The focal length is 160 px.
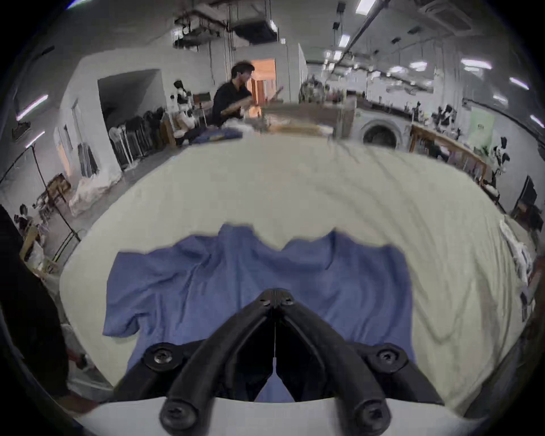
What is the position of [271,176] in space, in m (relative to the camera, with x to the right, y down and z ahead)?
(-0.003, -0.118, 0.444)

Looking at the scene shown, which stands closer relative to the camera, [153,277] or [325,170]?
[153,277]

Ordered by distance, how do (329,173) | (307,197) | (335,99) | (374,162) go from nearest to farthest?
1. (307,197)
2. (329,173)
3. (374,162)
4. (335,99)

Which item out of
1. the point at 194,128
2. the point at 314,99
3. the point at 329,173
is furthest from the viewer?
the point at 194,128

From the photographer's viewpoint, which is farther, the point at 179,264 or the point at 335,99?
the point at 335,99

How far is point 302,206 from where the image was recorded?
344 millimetres

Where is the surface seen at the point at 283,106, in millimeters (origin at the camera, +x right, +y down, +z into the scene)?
(97, -1036, 1261)

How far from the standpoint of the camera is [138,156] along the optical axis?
3003 millimetres

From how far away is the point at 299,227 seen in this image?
0.982ft

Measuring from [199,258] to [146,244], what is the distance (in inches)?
5.71

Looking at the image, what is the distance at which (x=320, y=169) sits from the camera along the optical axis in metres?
0.481

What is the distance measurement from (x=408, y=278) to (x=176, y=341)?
0.374 metres

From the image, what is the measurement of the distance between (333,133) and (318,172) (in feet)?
4.500

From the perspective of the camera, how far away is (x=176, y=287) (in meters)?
0.205

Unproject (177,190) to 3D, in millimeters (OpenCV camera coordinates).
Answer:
(-274, -81, 411)

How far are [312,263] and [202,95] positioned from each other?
19.183ft

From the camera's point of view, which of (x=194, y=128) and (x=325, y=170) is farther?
(x=194, y=128)

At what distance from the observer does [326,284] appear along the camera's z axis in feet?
0.717

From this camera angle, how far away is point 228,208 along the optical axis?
344mm

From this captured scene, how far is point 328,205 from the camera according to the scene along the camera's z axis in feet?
1.133

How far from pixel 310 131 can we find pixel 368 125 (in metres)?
0.594

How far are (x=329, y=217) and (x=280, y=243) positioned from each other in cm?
12.0

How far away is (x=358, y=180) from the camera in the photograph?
0.431 metres
